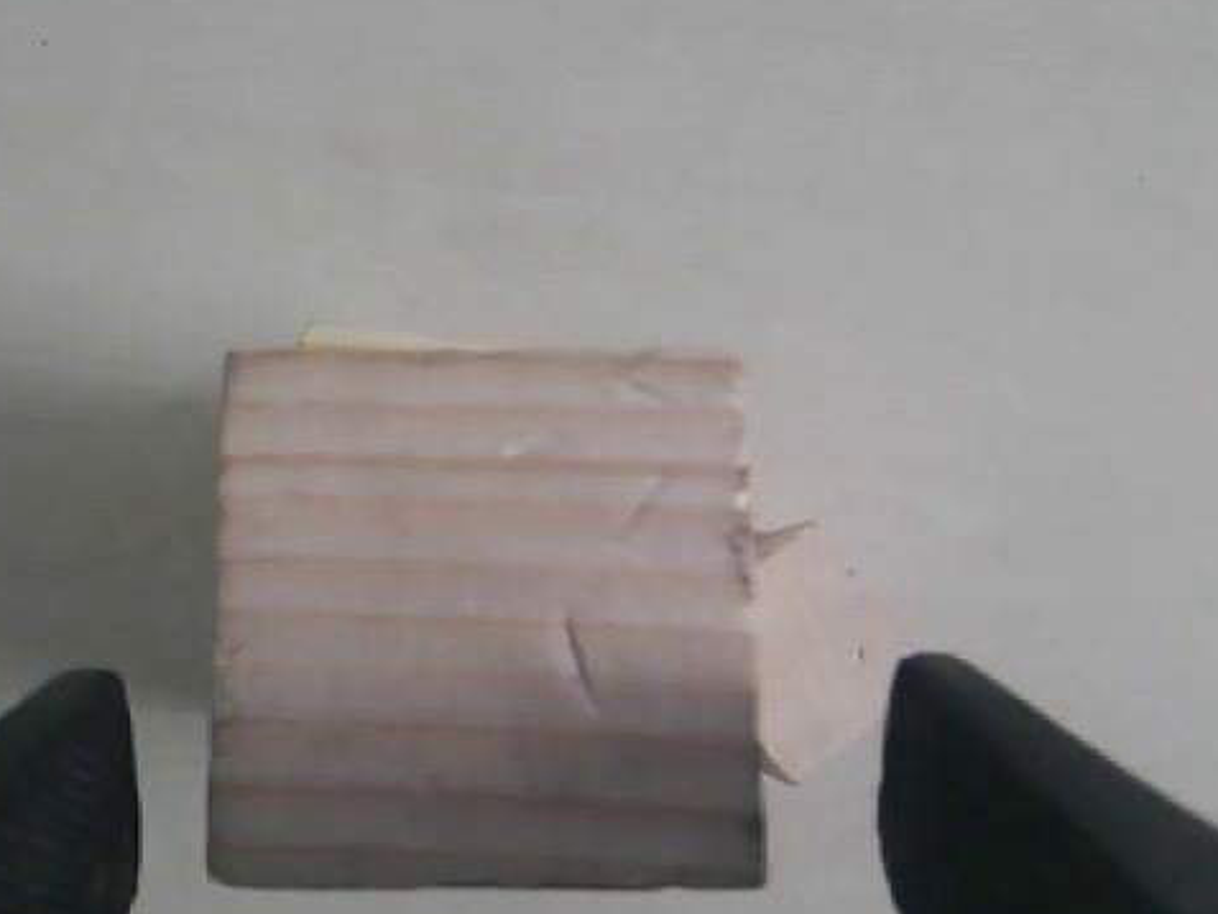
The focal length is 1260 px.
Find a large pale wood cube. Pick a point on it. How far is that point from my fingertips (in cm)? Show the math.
Where the fingertips would meet: pixel (510, 759), depth ≈ 12.0 cm
Large pale wood cube: pixel (483, 665), depth ≈ 10.6 cm
Ahead = object depth − fingertip depth = 10.6 − 12.0 = -1.4 cm
Right of the fingertips ≈ -0.2 cm
Down from the fingertips ≈ -1.2 cm
Straight-line distance = √(ahead² + right² + down²) = √((-1.4)² + (-0.2)² + (-1.2)²) = 1.9 cm
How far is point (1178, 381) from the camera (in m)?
0.316
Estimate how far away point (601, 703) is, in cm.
10.6
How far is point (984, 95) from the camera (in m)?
0.328
